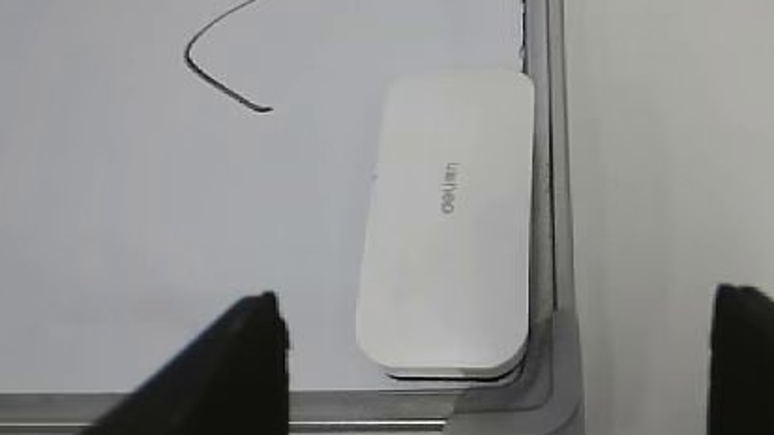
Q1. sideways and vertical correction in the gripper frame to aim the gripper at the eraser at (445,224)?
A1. 1.5 centimetres left, then 9.3 centimetres down

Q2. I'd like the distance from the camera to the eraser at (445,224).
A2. 34.8 centimetres

